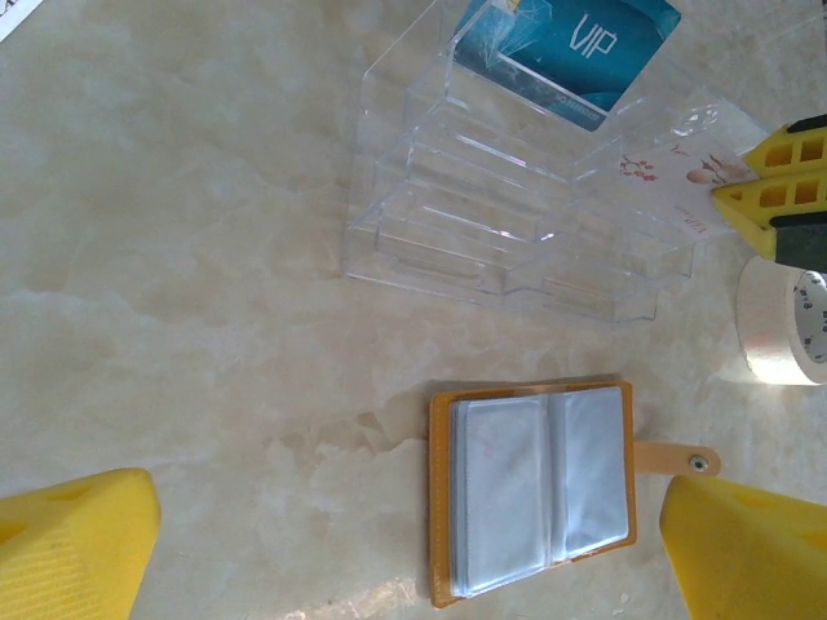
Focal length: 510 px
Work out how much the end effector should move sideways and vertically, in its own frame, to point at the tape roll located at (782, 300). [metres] right: 0.298 metres / down: 0.094 metres
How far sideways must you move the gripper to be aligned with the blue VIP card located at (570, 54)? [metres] right: 0.065 metres
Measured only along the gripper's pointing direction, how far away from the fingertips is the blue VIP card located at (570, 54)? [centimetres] 16.0 centimetres
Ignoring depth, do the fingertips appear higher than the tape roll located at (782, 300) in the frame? no
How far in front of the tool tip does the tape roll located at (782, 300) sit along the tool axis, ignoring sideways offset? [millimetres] 298 millimetres
